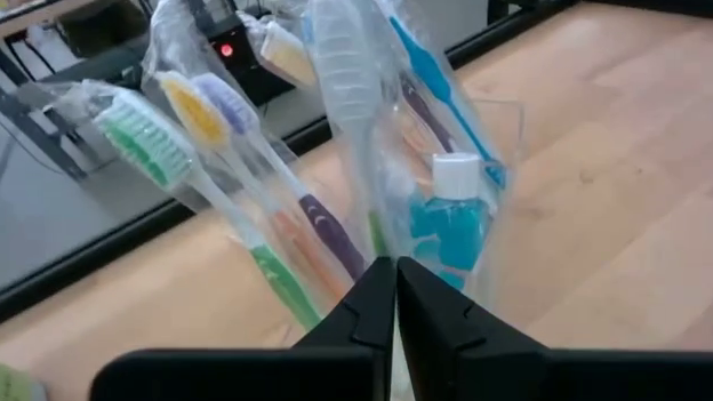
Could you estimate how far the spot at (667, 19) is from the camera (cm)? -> roughly 38.2 centimeters
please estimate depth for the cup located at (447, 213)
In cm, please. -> roughly 17.2 centimeters
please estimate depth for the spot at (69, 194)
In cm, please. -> roughly 215.1 centimeters
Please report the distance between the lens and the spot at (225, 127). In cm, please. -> roughly 13.6 centimeters
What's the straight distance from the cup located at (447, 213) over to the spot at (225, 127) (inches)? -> roughly 4.0 inches
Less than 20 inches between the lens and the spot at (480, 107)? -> yes
